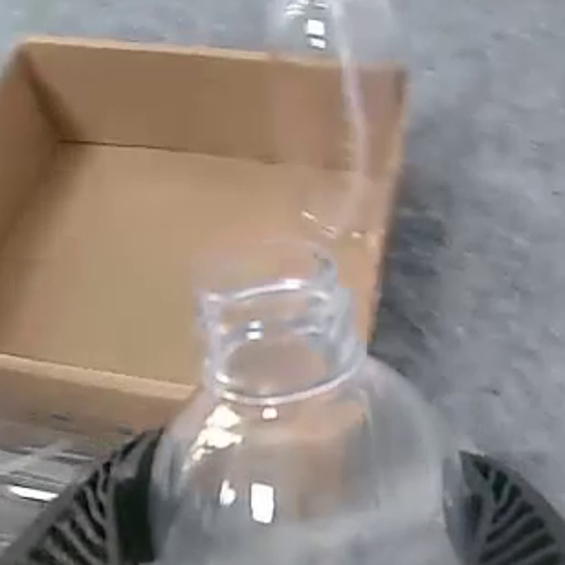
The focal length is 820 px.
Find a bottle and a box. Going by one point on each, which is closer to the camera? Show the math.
Bottle: pixel (334, 46), depth ≈ 26.8 cm
Box: pixel (28, 298), depth ≈ 32.9 cm
Depths: 26.8 < 32.9
Closer: bottle
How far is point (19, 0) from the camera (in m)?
0.469
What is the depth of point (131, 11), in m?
0.456
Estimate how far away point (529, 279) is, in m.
0.321
